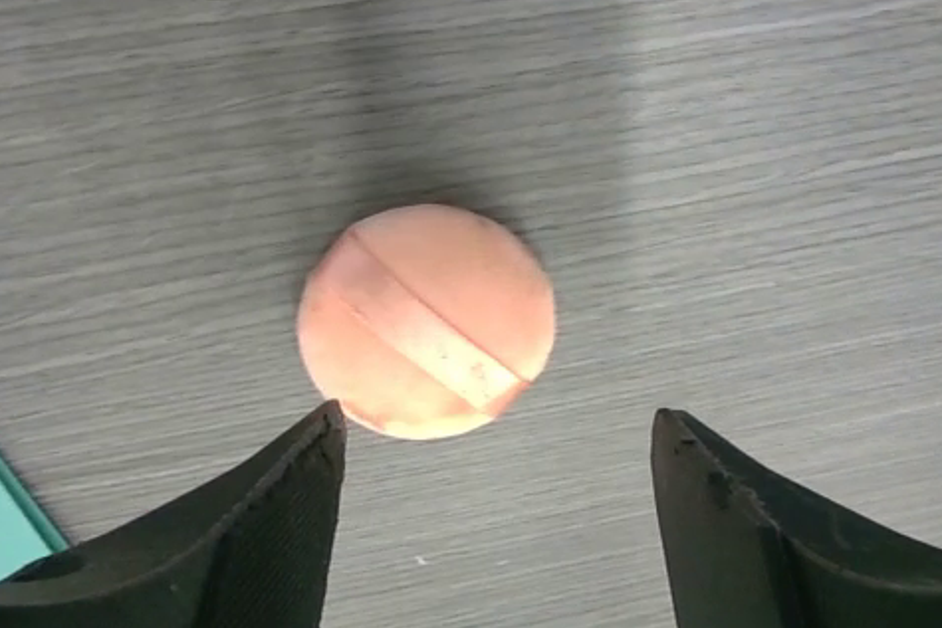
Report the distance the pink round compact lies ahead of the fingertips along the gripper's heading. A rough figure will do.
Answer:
3 centimetres
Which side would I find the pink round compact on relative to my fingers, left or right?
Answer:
left
